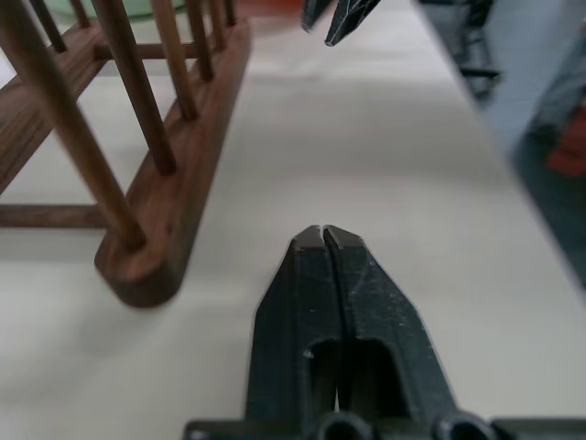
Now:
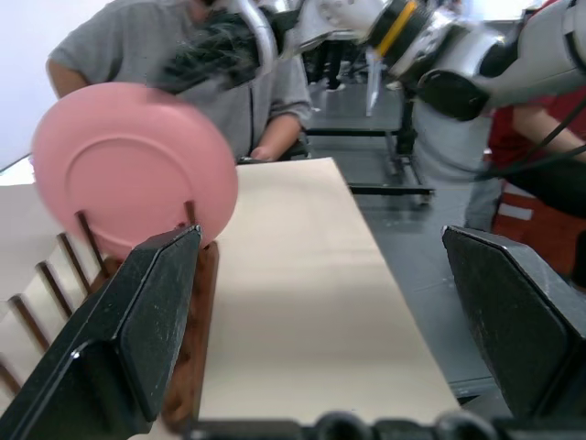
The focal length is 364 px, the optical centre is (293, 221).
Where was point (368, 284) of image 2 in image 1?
[431, 106]
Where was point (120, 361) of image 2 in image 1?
on the gripper
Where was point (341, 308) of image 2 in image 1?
[381, 133]
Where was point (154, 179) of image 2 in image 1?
out of view
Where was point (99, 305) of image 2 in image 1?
on the gripper
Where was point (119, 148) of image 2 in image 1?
out of view
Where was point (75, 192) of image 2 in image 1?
out of view
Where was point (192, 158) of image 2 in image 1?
out of view
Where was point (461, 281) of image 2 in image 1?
on the gripper
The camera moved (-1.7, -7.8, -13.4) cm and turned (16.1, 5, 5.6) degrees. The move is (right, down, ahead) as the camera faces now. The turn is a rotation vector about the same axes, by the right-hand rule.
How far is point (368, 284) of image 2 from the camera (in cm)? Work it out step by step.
Same point in image 1: (431, 106)
Lens distortion: small
With the camera's turn undone = (431, 106) rotated by (-16.1, -5, -5.6) degrees = (384, 203)
Disparity in y = 203 - 284 = -81 px
Pixels from centre = 203 - 221 = -18 px
Depth = (focal length × move down - pixels from centre × move ahead) / disparity = (364 × (-7.8) - (-18) × (-13.4)) / (-81) = (-2839.2 - 241.2) / (-81) = -3080.4 / (-81) = 38.0 cm
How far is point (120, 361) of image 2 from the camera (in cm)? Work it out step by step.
Same point in image 1: it moves with the camera, so can't triangulate
Depth ≈ 6.0 cm
